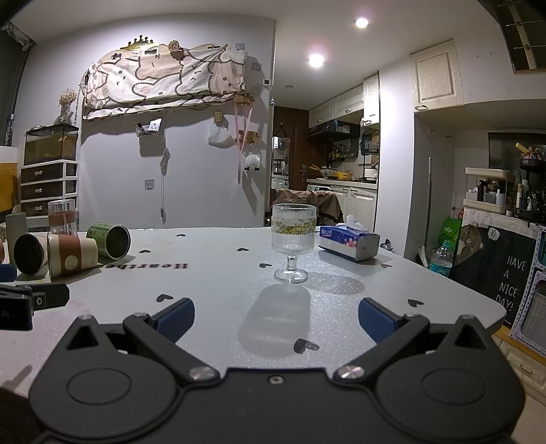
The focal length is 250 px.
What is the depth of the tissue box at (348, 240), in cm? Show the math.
Physical size ≈ 6.2 cm
Opposite edges: (344, 256), (352, 228)
Size in the image = √((352 - 344)² + (256 - 228)²) = 29 px
Distance from the camera = focal length × physical size / size in the image = 250 × 6.2 / 29 = 53.4 cm
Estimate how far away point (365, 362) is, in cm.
6.0
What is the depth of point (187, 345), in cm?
23.4
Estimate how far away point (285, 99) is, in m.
3.023
